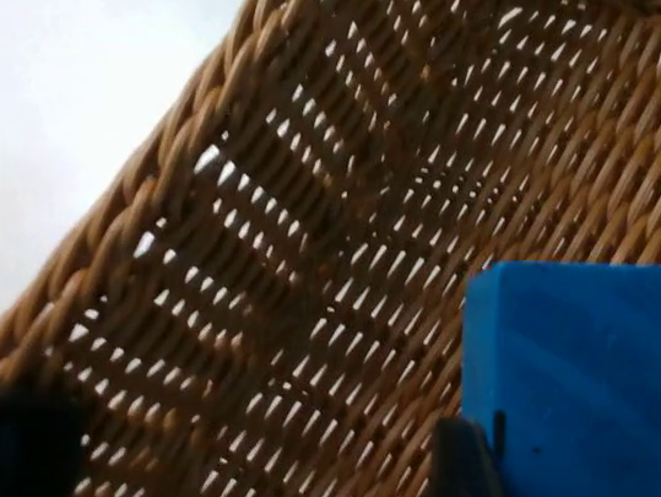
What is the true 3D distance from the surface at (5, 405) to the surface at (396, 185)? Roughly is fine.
152 mm
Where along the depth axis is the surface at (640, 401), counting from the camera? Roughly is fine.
102 mm
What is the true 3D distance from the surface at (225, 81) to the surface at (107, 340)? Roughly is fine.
68 mm
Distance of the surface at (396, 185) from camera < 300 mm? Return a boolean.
true
